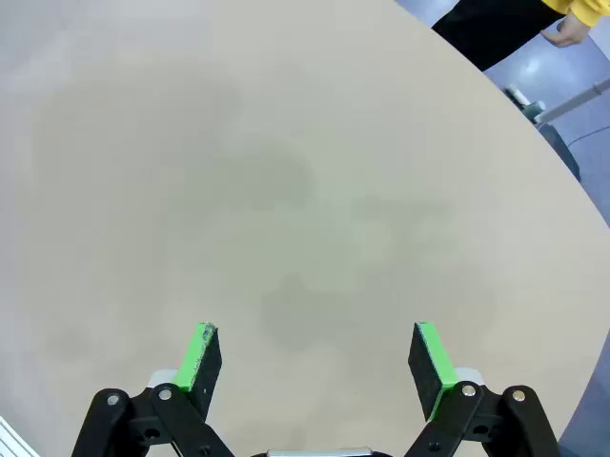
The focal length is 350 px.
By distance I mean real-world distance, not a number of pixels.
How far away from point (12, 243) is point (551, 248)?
0.522 m

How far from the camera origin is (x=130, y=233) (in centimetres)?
23.9

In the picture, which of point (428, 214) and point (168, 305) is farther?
point (428, 214)

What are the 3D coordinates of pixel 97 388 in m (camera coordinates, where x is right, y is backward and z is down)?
(-0.166, -0.220, 0.123)

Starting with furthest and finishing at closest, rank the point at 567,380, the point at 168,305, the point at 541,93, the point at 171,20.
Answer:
the point at 541,93, the point at 567,380, the point at 171,20, the point at 168,305

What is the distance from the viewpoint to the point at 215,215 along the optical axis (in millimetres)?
252

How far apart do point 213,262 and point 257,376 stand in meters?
0.092

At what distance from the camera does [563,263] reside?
1.003 ft

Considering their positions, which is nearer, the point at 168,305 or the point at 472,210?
the point at 168,305

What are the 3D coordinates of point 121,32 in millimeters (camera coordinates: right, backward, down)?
(-176, -254, -192)

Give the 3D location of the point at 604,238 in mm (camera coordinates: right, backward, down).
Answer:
(388, -327, 5)

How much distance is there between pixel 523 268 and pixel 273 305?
24.5 centimetres

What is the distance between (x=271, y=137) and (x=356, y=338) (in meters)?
0.172

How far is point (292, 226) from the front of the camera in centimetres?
26.0

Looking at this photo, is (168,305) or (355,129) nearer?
(168,305)

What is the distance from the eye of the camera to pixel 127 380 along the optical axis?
226mm

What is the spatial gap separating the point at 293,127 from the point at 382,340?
0.186 metres

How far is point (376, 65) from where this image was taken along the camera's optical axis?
0.952 feet

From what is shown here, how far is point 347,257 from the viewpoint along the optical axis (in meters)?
0.265

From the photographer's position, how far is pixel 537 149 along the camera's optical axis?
315 mm

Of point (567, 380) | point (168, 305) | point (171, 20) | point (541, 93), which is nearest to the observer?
point (168, 305)

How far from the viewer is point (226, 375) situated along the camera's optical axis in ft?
0.786

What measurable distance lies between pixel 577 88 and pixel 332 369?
93.51 inches
